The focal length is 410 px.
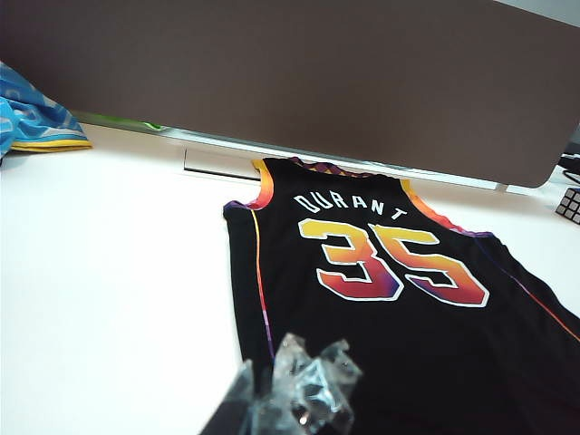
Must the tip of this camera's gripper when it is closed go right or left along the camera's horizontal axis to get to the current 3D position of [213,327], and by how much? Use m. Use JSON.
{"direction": "left", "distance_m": 0.064}

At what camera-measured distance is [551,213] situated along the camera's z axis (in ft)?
2.918

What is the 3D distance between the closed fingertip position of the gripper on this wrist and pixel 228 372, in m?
0.245

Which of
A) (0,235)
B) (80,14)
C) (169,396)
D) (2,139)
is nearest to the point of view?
(169,396)

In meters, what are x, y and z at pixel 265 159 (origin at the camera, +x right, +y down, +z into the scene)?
(-0.057, -0.106, 0.739)

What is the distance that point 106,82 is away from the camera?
26.23 inches

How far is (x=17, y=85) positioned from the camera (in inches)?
22.55

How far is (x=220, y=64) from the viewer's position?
675 mm

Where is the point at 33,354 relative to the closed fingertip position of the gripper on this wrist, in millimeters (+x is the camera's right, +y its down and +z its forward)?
(-179, 59, 198)

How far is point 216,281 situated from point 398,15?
529 mm

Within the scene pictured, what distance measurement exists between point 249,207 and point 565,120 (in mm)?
698

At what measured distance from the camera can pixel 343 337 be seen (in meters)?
0.374

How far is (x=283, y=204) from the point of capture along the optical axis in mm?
605

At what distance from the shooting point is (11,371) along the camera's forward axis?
0.912ft

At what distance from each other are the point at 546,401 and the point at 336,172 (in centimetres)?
49.6

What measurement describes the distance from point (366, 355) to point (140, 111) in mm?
561

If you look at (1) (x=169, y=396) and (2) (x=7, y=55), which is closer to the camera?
(1) (x=169, y=396)

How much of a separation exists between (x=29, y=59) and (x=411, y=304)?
2.152 ft

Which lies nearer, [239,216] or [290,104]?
[239,216]

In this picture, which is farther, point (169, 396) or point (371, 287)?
point (371, 287)

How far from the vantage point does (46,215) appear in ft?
1.456

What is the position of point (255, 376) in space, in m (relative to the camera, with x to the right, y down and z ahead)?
(-0.033, 0.123, 0.322)

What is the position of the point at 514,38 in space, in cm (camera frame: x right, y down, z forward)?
(37.8, -31.5, 72.1)

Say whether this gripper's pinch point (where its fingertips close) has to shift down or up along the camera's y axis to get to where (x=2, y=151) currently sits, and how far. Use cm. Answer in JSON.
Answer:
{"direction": "up", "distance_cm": 11.9}

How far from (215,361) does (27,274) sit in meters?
0.185

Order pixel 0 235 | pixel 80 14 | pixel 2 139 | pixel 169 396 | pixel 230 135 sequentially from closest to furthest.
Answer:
pixel 169 396
pixel 0 235
pixel 2 139
pixel 80 14
pixel 230 135

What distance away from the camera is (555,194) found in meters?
1.034
